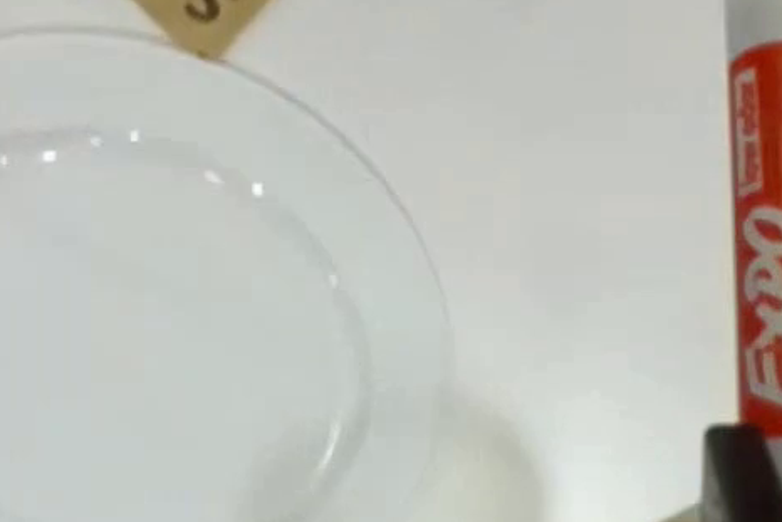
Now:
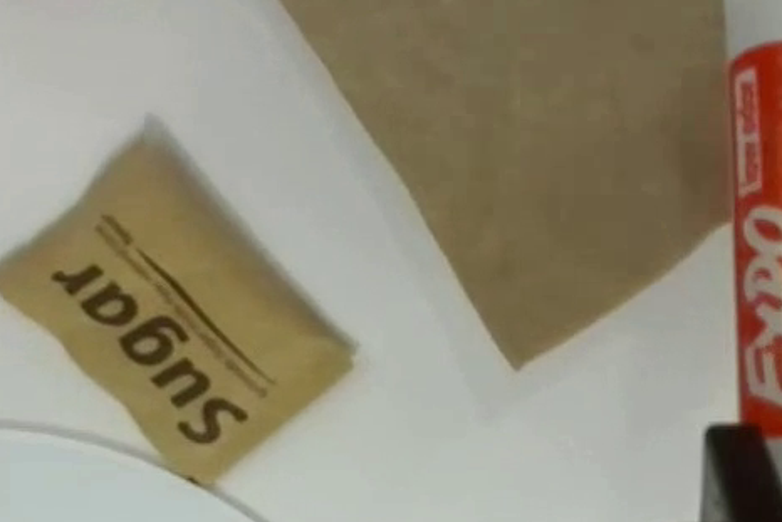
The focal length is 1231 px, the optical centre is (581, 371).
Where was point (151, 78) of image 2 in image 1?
out of view
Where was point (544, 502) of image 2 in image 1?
[492, 32]
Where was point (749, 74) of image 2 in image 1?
moved
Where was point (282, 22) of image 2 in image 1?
out of view
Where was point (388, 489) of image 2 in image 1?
[366, 39]
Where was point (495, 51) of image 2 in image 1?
out of view
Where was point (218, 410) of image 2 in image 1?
out of view
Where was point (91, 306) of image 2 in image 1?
out of view
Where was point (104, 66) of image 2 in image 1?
out of view
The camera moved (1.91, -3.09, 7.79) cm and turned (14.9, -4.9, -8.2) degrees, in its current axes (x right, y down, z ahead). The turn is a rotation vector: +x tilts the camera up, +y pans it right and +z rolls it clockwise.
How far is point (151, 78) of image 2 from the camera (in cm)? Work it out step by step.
Match in image 1: out of view, so can't triangulate
Depth by eye: about 23.9 cm
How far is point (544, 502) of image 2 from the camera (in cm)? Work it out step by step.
Match in image 1: (492, 32)
Lens distortion: small
Corrected for the turn = (492, 32) rotated by (-14.9, 4.9, 8.2) degrees = (624, 358)
Disparity in y = 358 - 502 = -144 px
Pixels from centre = 358 - 371 = -13 px
Depth = (focal length * move down - pixels from centre * move ahead) / disparity = (1231 * (-3.09) - (-13) * 7.79) / (-144) = (-3803.79 - (-101.27)) / (-144) = -3702.52 / (-144) = 25.7 cm
